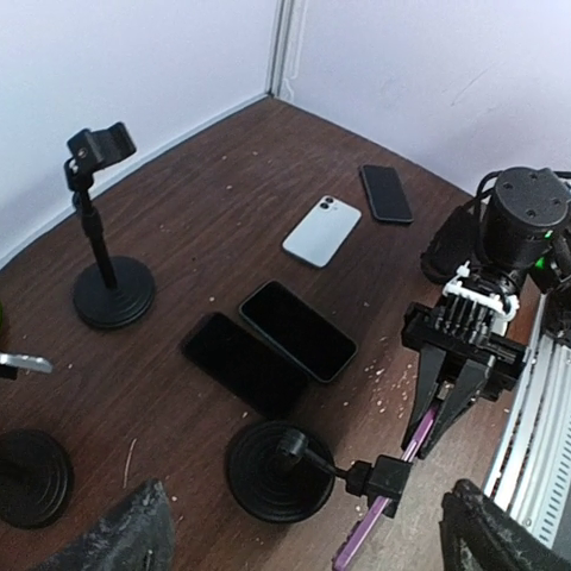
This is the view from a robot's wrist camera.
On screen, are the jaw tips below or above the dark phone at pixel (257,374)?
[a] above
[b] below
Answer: [b] below
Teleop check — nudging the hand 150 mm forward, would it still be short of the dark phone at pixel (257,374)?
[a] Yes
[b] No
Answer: [a] Yes
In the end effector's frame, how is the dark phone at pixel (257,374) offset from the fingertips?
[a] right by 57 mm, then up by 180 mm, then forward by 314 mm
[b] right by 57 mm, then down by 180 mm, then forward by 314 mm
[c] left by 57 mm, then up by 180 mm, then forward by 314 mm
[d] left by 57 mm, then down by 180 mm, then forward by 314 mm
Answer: [d] left by 57 mm, then down by 180 mm, then forward by 314 mm
